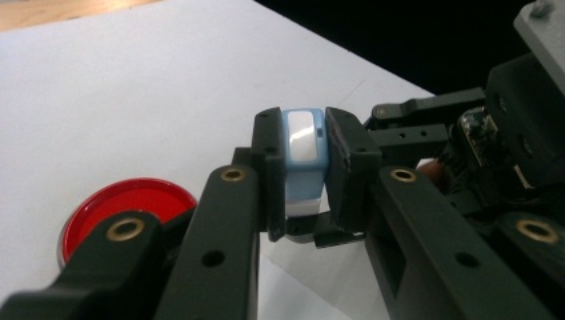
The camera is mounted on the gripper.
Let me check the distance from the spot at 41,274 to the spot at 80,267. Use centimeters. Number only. 15.0
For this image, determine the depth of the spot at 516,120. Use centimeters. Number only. 10.5
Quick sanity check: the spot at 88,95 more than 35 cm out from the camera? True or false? false
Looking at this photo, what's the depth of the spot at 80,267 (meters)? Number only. 0.051
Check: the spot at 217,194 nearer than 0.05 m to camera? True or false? false
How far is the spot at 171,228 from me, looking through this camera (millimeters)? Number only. 75
